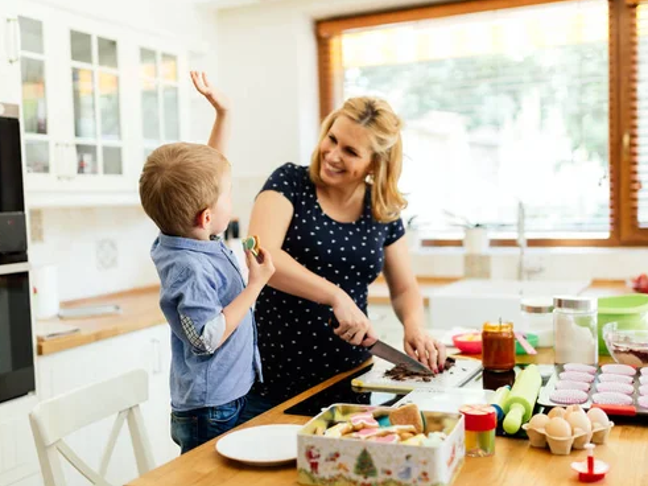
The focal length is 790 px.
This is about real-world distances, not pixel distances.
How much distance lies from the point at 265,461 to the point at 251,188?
310 cm

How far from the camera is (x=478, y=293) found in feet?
11.3

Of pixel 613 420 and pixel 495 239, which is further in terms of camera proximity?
pixel 495 239

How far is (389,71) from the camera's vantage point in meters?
4.17

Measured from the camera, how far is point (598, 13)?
3.63 m

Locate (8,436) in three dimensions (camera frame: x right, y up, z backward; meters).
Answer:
(-0.93, -0.57, -2.35)

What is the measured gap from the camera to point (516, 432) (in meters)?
1.36

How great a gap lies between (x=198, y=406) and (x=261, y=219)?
0.54m

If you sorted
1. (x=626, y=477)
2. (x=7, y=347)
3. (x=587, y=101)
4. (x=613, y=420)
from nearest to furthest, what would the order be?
(x=626, y=477) < (x=613, y=420) < (x=7, y=347) < (x=587, y=101)

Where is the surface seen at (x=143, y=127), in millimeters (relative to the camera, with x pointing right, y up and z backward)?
(-758, 484, -3327)

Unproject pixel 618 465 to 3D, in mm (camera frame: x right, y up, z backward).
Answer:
(455, -344, -1212)

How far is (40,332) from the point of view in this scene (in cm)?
263

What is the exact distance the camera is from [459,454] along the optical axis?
3.92 feet

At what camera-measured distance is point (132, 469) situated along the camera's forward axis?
9.60ft

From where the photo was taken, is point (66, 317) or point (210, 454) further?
point (66, 317)

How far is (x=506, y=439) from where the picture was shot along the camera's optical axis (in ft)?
4.44

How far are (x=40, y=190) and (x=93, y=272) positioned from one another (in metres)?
0.78

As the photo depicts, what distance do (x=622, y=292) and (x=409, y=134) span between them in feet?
4.66

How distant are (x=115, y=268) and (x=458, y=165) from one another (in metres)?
1.76

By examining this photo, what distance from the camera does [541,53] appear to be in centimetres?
379

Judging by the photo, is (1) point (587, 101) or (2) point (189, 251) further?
(1) point (587, 101)

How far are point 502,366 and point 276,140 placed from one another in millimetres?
2585

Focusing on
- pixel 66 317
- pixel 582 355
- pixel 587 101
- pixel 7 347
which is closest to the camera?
pixel 582 355
